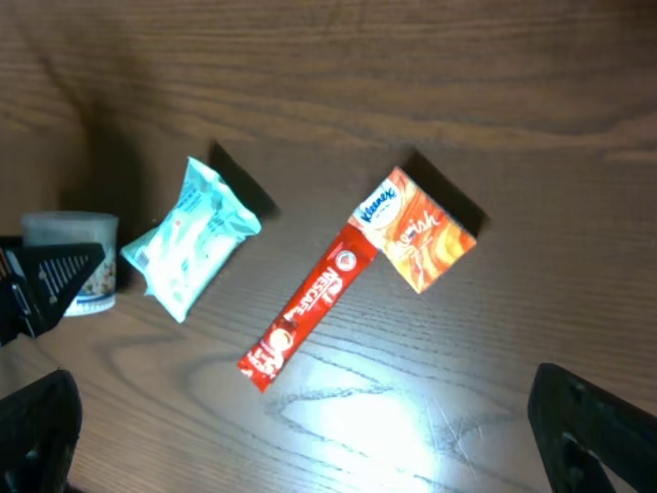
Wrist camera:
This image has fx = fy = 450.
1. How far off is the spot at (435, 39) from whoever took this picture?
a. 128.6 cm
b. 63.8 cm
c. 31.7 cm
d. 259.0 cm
c. 31.7 cm
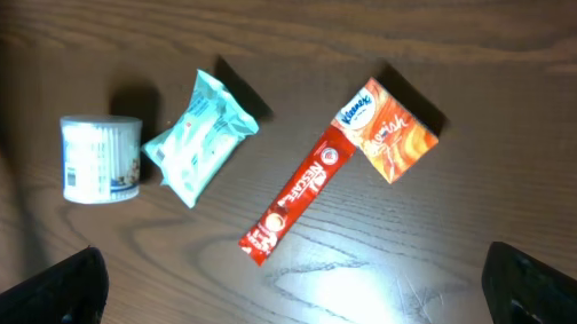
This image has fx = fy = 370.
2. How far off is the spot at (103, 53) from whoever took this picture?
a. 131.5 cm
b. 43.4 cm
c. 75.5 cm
b. 43.4 cm
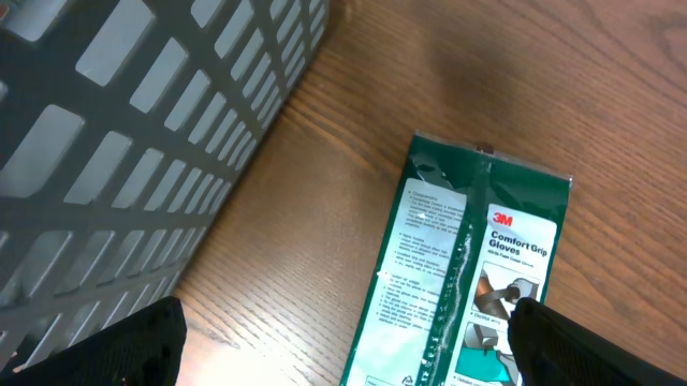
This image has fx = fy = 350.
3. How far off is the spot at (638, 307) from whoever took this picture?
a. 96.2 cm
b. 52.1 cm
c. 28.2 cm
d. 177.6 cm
c. 28.2 cm
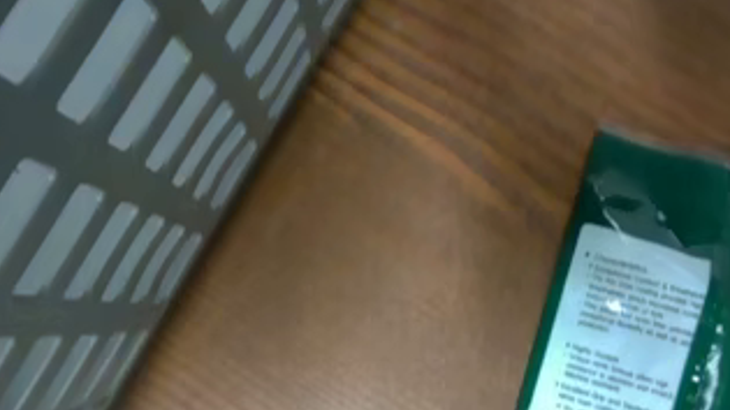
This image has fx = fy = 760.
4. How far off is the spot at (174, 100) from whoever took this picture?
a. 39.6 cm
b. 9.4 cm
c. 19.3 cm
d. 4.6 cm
c. 19.3 cm
